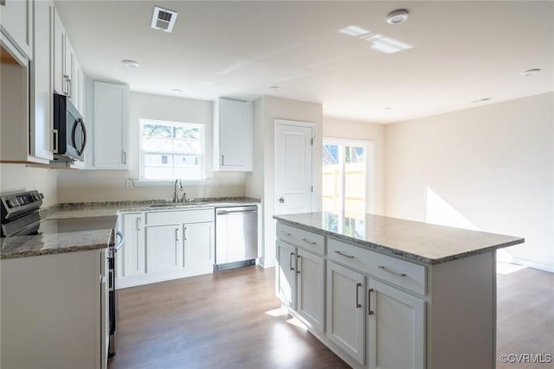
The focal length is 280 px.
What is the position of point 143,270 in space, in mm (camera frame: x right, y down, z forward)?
(-1645, 1054, 3396)

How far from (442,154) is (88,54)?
556cm

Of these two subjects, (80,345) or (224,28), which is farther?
(224,28)

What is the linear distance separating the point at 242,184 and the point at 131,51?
256 centimetres

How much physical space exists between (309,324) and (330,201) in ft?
12.2

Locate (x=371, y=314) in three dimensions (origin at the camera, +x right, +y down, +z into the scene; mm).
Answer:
(569, 785, 1658)

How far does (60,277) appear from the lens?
148 centimetres

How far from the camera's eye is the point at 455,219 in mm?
4953

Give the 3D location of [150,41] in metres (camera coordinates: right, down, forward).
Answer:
(-1.11, -1.25, 2.43)

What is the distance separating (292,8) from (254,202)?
268cm

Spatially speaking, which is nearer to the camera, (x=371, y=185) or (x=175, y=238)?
(x=175, y=238)

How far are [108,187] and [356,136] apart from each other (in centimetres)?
469

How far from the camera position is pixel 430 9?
1938 mm

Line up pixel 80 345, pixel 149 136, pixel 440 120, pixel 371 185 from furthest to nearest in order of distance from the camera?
pixel 371 185
pixel 440 120
pixel 149 136
pixel 80 345

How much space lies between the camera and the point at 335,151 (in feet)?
19.4

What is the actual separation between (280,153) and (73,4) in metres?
2.82

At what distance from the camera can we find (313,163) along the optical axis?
4477 millimetres

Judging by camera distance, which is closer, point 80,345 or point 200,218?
point 80,345

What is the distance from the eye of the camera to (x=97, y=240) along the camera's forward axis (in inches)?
64.0

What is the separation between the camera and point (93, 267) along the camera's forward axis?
5.06 ft

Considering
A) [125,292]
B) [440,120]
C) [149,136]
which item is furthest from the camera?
[440,120]

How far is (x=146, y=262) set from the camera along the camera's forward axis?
3.42 metres

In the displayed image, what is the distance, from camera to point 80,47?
2.54m
